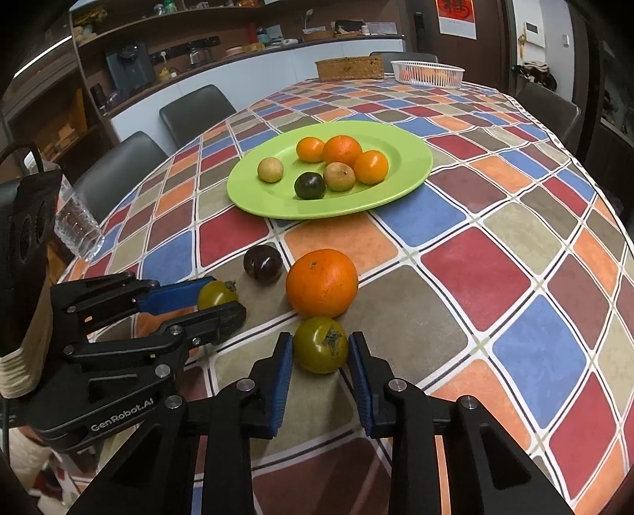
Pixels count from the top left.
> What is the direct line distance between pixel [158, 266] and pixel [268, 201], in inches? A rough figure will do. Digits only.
5
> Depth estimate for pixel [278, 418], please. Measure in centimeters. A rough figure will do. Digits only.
7
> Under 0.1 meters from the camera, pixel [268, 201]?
nope
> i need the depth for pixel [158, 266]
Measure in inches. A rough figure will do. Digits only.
8
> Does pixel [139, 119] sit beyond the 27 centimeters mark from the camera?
yep
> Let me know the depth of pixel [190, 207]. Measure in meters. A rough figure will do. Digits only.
0.26
